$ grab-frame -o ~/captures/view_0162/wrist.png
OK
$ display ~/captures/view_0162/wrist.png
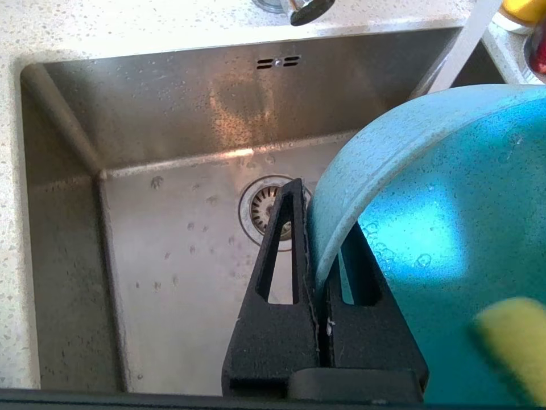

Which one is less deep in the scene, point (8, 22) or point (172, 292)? point (8, 22)
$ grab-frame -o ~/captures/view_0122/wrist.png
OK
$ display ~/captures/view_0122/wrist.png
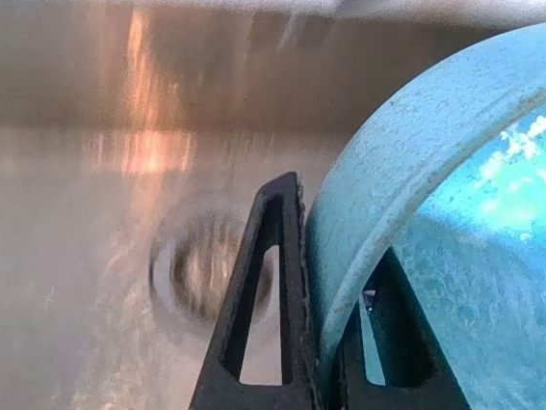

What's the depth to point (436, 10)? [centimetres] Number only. 36.3
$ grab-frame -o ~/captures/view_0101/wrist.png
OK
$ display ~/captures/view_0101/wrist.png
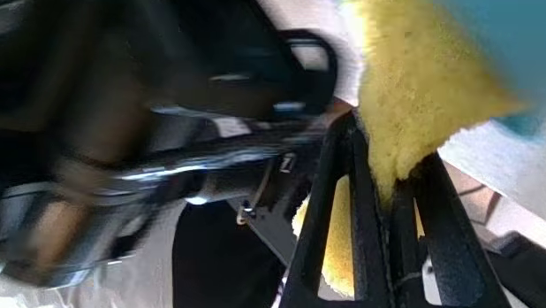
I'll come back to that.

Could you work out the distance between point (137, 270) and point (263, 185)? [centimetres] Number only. 52.4
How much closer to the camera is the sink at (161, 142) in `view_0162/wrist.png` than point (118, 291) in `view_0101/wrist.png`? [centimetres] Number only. 55.7
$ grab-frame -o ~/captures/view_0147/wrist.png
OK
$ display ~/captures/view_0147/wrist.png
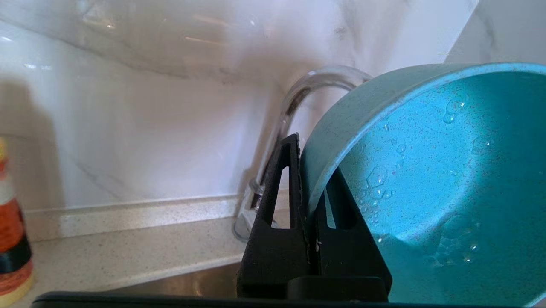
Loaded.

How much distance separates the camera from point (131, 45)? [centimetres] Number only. 32.5
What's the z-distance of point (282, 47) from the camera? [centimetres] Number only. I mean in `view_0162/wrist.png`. 39.7
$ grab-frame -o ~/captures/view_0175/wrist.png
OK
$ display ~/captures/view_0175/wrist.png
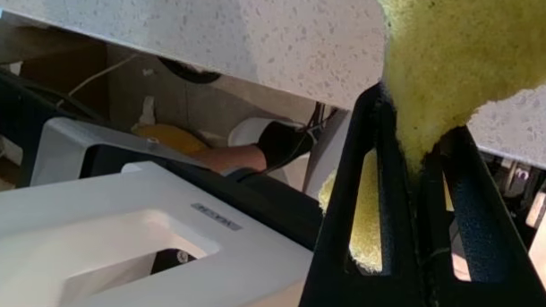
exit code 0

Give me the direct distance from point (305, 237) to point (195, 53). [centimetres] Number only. 14.3
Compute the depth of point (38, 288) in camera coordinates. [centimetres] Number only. 32.6
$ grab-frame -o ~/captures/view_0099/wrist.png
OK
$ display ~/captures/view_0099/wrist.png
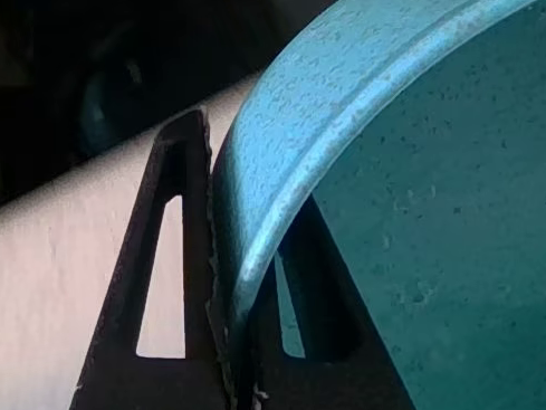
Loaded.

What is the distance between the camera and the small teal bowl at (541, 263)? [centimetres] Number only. 18.9
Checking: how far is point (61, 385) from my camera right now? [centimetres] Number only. 31.0
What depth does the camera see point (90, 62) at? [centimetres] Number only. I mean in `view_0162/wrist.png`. 34.5
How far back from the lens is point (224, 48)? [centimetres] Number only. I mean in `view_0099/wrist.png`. 30.6
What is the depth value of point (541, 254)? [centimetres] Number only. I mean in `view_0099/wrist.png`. 18.8
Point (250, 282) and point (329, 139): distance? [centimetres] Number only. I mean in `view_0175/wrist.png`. 79.2
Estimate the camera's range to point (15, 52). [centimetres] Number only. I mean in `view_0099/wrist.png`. 28.0
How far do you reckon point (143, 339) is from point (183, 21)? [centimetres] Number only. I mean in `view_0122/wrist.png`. 23.9
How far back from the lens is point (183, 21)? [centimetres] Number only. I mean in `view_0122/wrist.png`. 32.7
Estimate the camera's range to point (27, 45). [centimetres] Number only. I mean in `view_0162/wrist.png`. 32.6
